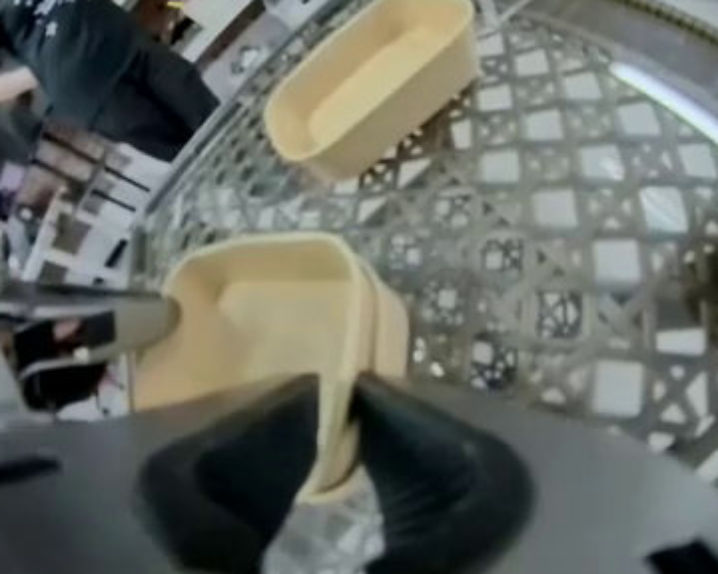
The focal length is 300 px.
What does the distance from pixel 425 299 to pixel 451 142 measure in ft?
0.357

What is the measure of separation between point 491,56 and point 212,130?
0.391 metres

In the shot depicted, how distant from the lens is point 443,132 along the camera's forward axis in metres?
0.190

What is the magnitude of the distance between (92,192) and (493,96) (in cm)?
234.8

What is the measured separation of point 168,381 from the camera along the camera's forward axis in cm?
17.8

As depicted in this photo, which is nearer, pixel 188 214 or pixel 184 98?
pixel 188 214

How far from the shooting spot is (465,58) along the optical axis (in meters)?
0.148

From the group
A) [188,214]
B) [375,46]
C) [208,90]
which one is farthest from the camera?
[208,90]

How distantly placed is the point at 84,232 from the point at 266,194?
2.754 metres

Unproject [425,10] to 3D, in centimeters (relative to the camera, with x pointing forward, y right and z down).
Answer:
(17.2, 5.8, -21.4)

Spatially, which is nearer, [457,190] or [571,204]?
[571,204]

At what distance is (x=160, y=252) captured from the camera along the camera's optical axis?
0.375 metres

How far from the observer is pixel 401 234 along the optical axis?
0.194 meters

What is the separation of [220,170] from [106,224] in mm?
2425

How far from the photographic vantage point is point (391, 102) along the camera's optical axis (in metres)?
0.156

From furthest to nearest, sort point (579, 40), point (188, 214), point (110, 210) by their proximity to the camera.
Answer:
1. point (110, 210)
2. point (188, 214)
3. point (579, 40)

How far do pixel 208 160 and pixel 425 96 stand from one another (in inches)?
13.32

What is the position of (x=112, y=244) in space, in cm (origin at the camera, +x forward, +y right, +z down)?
(213.8, -217.2, -29.4)

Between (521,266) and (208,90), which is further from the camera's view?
(208,90)

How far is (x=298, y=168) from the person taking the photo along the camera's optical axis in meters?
0.263

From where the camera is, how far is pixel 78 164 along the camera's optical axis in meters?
1.503

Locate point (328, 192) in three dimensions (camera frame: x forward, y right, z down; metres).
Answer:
(0.236, -0.025, -0.078)

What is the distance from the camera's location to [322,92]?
0.753 ft
